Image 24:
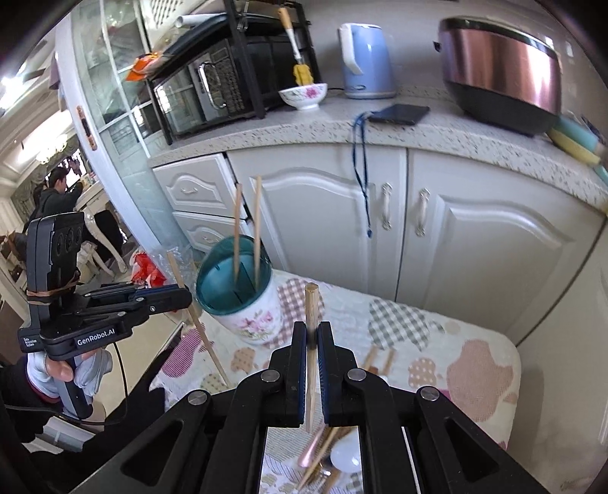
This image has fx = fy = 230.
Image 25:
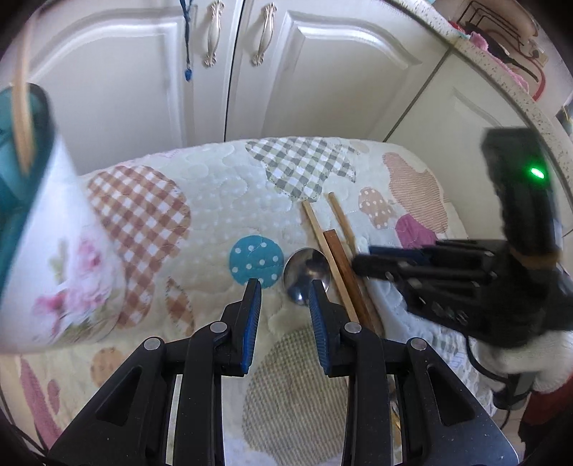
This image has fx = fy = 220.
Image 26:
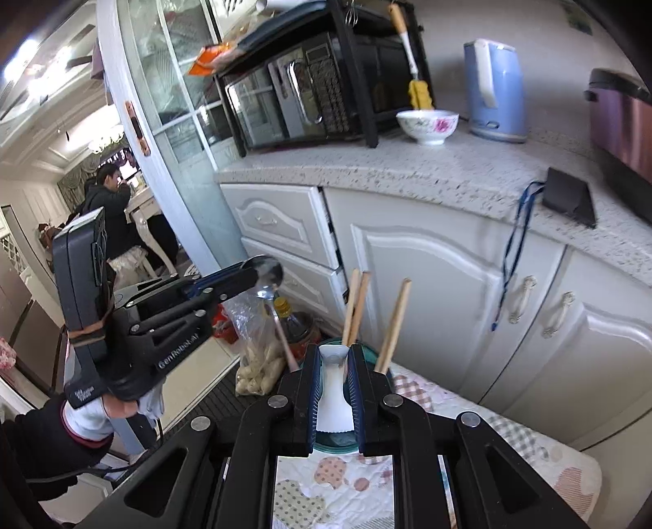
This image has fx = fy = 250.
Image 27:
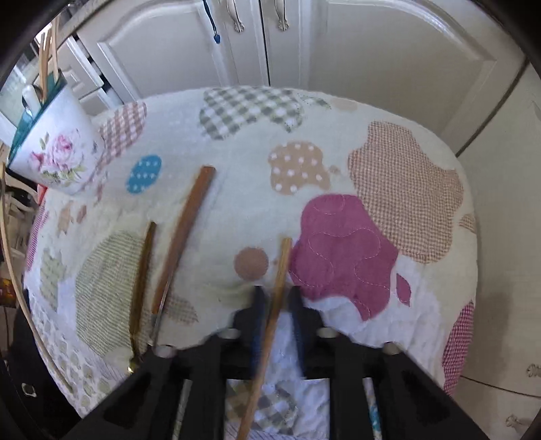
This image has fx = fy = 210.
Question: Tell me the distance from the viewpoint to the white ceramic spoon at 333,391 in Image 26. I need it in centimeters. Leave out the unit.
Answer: 12.0

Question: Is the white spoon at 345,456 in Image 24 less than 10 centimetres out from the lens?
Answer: no

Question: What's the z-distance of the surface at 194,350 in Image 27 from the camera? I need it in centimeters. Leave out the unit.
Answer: 7.0

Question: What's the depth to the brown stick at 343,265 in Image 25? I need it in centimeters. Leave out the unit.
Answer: 17.3

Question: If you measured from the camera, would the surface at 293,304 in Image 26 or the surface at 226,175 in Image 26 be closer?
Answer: surface at 226,175 in Image 26

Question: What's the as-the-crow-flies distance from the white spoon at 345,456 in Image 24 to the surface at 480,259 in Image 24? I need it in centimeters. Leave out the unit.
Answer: 44.1

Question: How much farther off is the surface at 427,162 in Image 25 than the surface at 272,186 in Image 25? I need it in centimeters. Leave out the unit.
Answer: 25.2

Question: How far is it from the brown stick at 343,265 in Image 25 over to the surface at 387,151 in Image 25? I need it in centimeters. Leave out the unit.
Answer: 20.0

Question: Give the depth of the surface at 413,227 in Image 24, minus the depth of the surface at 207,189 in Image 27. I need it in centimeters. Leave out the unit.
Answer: 28.8

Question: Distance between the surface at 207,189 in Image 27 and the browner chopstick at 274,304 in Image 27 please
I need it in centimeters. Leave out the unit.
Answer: 9.6

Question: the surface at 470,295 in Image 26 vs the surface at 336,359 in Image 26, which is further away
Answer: surface at 470,295 in Image 26

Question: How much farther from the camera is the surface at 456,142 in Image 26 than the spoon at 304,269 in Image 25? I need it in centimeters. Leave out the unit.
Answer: 25.1

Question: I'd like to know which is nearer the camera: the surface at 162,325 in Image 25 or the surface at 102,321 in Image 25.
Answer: surface at 102,321 in Image 25

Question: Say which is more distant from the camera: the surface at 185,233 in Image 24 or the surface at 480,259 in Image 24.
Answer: surface at 185,233 in Image 24

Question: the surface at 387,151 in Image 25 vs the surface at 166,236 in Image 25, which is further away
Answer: surface at 387,151 in Image 25

